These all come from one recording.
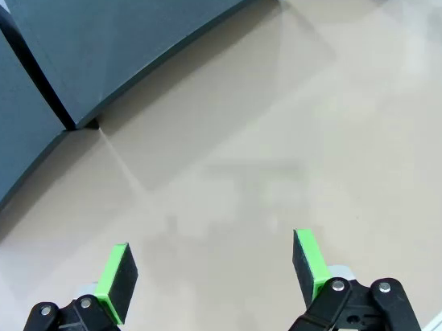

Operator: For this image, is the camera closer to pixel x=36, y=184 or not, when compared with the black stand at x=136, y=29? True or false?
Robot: False.
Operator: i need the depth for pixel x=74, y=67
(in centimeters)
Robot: Around 19.6 cm.
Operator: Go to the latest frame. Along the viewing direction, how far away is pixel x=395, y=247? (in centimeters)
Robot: About 22.5 cm from the camera.
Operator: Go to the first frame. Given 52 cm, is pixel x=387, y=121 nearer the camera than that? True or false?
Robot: True.
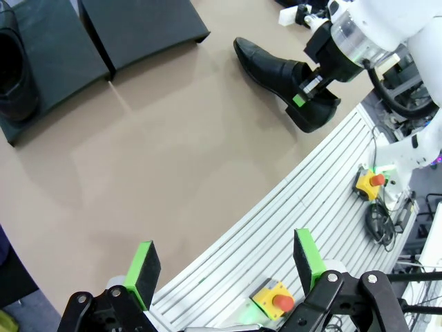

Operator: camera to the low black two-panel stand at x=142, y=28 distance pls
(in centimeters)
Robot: It's 40.2 cm away.
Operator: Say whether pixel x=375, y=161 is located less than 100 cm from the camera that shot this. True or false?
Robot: True.
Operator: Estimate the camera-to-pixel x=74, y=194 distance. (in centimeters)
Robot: I'd estimate 37.2 cm.
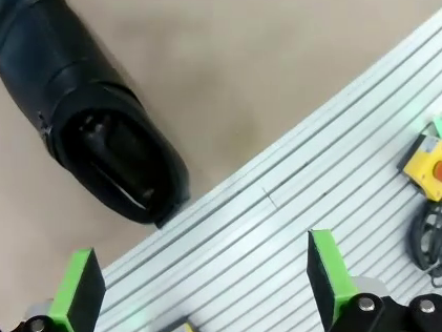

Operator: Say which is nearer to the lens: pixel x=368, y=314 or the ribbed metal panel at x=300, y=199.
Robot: Pixel x=368, y=314 is closer.
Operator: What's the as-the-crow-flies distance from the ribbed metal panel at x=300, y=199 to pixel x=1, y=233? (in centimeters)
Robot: approx 41.0 cm
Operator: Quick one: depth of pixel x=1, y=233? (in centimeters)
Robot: Roughly 34.9 cm from the viewpoint.
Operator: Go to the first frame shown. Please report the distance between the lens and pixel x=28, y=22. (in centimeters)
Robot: Close to 18.9 cm.
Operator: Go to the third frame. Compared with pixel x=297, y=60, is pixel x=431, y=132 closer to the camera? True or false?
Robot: False.
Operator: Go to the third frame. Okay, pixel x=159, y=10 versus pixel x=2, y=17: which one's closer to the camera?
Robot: Pixel x=2, y=17 is the nearer one.
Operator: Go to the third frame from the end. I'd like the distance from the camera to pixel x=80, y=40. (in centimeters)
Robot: I'd say 19.4 cm.
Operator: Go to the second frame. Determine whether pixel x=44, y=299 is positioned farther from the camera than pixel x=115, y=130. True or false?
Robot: True.
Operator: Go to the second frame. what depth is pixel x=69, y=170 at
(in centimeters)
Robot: Roughly 37.6 cm from the viewpoint.
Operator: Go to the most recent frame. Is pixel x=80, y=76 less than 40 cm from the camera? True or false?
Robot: True.
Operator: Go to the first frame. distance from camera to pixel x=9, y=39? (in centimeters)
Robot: Its depth is about 19.2 cm.
